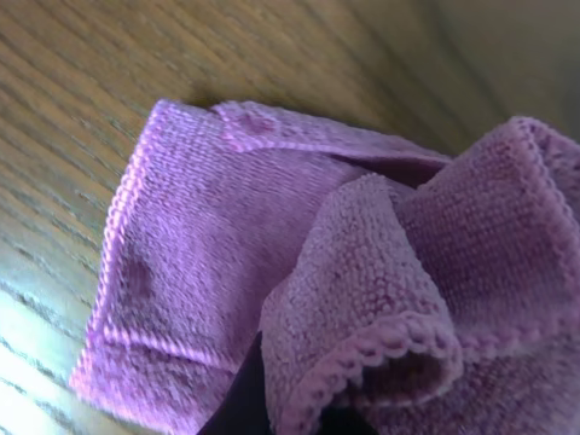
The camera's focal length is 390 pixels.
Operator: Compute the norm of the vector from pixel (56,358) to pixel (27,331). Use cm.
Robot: 1.2 centimetres.
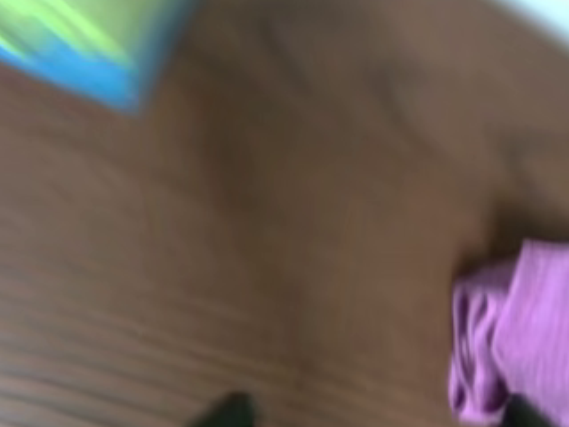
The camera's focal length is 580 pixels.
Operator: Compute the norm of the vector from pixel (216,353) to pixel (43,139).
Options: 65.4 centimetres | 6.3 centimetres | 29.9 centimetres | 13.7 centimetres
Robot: 13.7 centimetres
